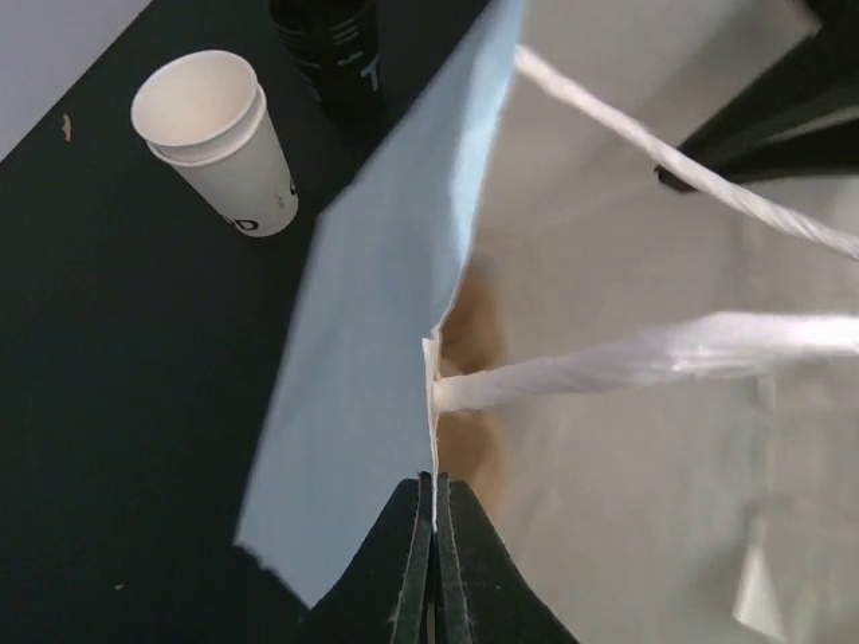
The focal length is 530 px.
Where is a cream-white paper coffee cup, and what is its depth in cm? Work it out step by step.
Location: (201, 117)
Opposite edges: (176, 169), (271, 125)
Size in the image = sqrt((271 - 176)^2 + (169 - 125)^2) = 105 px
Actual size ≈ 7.2 cm
Distance from the camera = focal length * actual size / size in the image = 530 * 7.2 / 105 = 36.3 cm
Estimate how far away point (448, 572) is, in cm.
6.1
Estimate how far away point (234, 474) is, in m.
0.372
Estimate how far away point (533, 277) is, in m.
0.334
